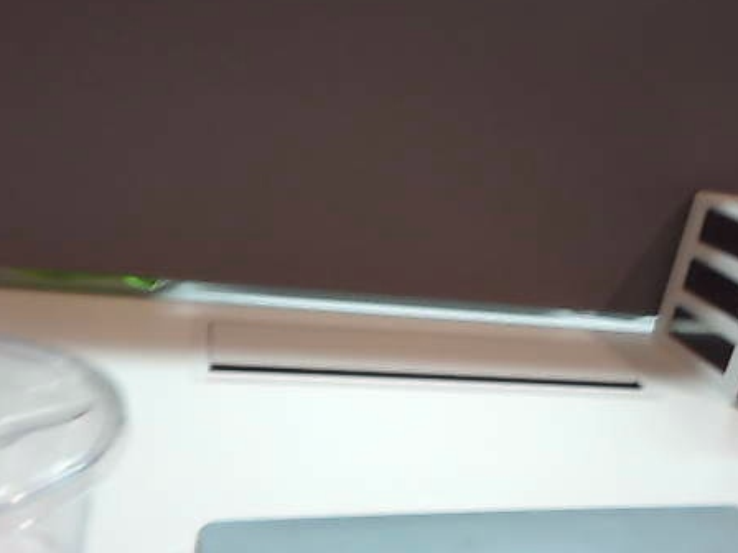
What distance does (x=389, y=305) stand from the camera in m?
0.739

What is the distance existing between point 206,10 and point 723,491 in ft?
1.691

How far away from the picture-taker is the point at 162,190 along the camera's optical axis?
2.089 ft

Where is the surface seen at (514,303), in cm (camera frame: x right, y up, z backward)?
(14.5, -2.7, -73.6)

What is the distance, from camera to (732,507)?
0.438 metres

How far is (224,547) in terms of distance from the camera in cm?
34.6

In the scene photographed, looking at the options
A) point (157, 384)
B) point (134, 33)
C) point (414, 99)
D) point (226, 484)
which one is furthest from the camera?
point (414, 99)

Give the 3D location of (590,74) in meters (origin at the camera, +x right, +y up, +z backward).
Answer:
(0.195, 0.178, -0.657)

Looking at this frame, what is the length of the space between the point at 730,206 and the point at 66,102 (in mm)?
575

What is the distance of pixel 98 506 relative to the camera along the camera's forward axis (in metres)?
0.394

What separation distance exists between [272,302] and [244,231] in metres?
0.081

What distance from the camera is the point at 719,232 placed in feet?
2.240

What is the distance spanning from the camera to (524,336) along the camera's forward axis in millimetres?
723

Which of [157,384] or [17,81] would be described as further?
[17,81]

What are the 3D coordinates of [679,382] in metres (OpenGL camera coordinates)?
(0.286, -0.098, -0.669)

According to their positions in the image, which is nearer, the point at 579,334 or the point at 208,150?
the point at 208,150

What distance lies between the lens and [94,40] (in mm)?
586

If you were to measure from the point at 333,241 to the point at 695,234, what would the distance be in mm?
352

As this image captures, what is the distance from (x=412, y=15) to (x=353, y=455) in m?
0.357

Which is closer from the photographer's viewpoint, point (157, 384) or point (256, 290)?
point (157, 384)

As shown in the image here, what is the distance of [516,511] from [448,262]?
33.4 cm

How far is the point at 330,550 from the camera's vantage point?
353 millimetres

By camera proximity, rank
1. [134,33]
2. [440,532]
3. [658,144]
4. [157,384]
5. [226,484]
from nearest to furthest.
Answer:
[440,532]
[226,484]
[157,384]
[134,33]
[658,144]
